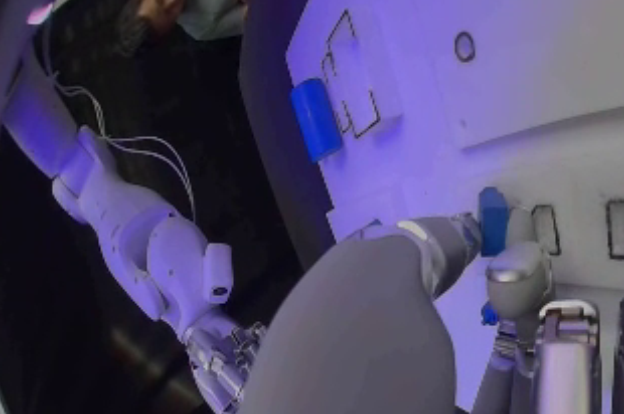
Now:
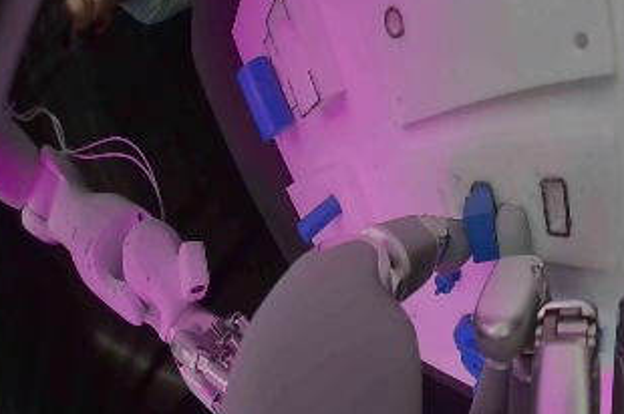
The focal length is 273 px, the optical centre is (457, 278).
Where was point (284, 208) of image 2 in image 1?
[320, 234]
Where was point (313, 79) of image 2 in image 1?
[373, 98]
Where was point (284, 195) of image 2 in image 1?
[323, 221]
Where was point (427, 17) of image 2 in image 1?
[500, 41]
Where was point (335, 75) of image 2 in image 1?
[393, 99]
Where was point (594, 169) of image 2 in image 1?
out of view
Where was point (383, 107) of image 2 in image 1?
[443, 132]
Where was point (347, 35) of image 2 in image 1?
[410, 59]
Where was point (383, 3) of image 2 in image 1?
[455, 27]
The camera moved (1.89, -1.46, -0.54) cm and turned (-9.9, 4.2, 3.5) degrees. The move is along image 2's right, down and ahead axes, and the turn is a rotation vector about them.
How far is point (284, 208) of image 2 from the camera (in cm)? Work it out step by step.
Match in image 1: (320, 234)
Lens distortion: too large to triangulate
Depth by eye ~ 35.5 cm
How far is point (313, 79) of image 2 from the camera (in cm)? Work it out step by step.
Match in image 1: (373, 98)
Lens distortion: too large to triangulate
Depth by eye ~ 13.8 cm
